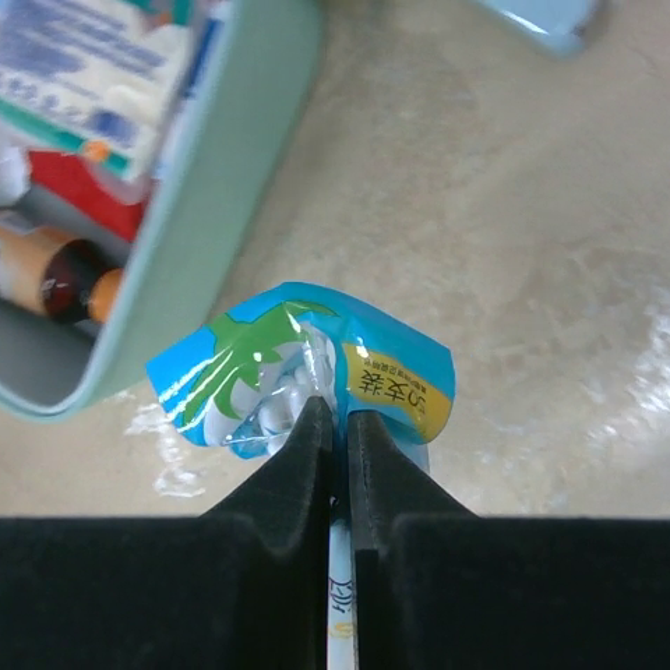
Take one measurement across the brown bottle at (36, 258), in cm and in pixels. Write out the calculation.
Physical size ≈ 4.1 cm
Edge pixels: (18, 305), (48, 227)
Size in the image = sqrt((48 - 18)^2 + (305 - 227)^2) = 84 px
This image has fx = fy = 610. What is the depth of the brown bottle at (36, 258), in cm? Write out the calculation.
Distance from the camera = focal length * physical size / size in the image = 610 * 4.1 / 84 = 29.8 cm
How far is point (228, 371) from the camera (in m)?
0.147
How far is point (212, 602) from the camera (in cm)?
3.2
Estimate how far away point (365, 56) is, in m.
0.273
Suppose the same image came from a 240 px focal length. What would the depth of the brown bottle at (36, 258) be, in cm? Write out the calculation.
Distance from the camera = focal length * physical size / size in the image = 240 * 4.1 / 84 = 11.7 cm
